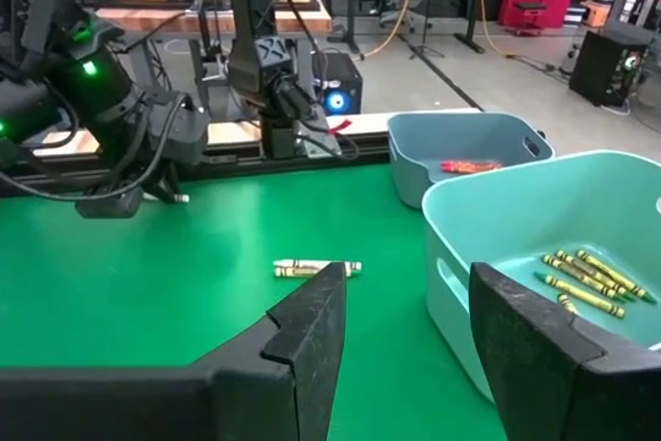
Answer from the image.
Q: Along the gripper's axis, how far is the large teal bin at pixel (480,221) ahead of the jaws in centimetres? Format: JSON
A: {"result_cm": 27.5}
Q: Estimate how far the large teal bin at pixel (480,221) sits to the left or right of the gripper tips. (Unit: centimetres) Format: JSON Count right as positive.
A: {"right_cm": 9.0}
